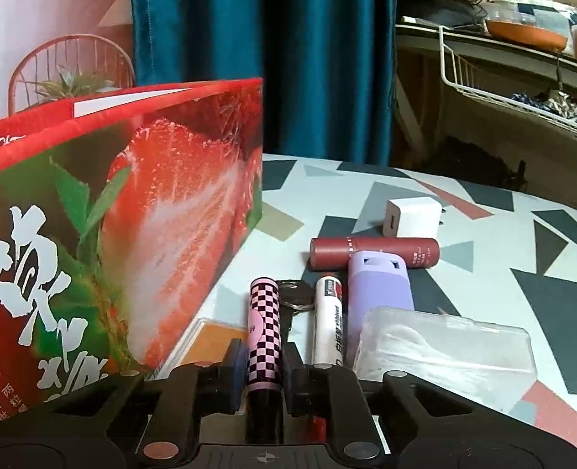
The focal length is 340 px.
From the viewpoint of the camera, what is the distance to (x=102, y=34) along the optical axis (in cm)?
83.8

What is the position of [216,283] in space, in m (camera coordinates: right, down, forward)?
(-0.052, 0.036, 0.243)

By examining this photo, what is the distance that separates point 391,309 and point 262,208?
238 mm

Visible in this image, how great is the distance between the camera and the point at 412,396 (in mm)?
73

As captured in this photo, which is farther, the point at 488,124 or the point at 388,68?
the point at 488,124

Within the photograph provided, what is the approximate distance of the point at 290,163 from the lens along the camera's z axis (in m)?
0.526

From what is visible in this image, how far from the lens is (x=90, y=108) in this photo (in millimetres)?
317

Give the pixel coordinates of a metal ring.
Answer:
(298, 296)

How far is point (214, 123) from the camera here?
0.659ft

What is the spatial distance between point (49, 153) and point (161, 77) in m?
0.555

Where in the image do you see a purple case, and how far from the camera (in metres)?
[378,285], 0.209 metres

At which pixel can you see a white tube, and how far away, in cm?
(328, 321), 18.8 cm

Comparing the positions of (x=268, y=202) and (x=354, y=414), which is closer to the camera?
(x=354, y=414)

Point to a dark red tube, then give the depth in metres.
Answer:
[374,245], 0.257 metres

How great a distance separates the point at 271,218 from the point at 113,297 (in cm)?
23.0

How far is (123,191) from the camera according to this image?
0.406 ft

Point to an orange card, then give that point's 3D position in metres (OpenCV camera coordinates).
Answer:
(209, 339), at (-0.047, 0.063, 0.194)

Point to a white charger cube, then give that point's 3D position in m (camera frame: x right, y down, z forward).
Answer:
(412, 223), at (0.112, -0.012, 0.295)

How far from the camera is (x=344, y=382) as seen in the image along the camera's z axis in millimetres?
83

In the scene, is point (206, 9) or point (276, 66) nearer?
point (206, 9)

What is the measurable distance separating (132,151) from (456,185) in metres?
0.485

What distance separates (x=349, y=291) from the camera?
217mm

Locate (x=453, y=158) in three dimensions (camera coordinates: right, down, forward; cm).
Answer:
(49.8, -23.8, 93.2)
